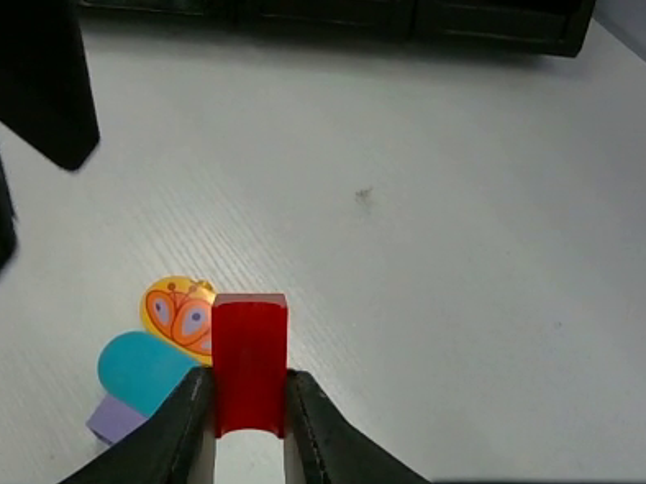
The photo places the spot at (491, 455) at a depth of 35.5 centimeters.
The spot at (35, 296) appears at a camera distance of 36.3 centimeters.
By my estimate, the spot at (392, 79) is 48.3 centimeters from the camera.
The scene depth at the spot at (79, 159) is 16.5 centimeters.
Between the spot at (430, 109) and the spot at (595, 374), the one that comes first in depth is the spot at (595, 374).
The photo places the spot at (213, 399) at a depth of 13.6 centimeters.
